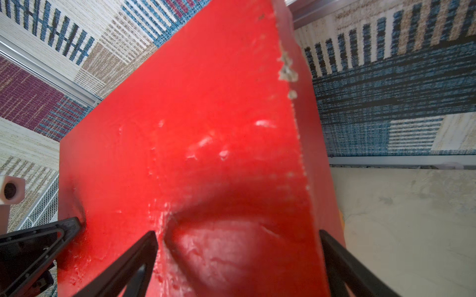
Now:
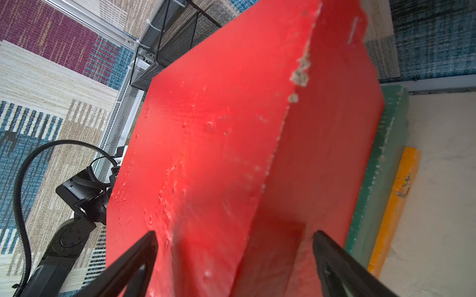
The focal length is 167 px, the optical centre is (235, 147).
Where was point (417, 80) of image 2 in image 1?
[332, 157]
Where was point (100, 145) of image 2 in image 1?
[31, 212]
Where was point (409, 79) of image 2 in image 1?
[328, 155]
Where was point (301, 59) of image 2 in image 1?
moved
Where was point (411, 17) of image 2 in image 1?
[321, 122]
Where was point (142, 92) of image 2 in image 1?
hidden
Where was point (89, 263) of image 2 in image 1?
out of view
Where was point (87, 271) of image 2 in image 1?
out of view
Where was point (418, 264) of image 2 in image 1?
out of view
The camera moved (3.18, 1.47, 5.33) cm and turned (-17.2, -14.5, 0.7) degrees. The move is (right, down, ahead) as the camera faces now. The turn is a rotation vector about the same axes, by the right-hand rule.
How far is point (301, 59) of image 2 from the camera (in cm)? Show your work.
Match in image 1: it moved, so can't triangulate
Depth by eye: about 6.6 cm
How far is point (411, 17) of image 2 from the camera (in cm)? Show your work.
Match in image 1: (321, 122)
Lens distortion: small, but non-square pixels can throw off triangulation
Depth by eye: about 24.2 cm
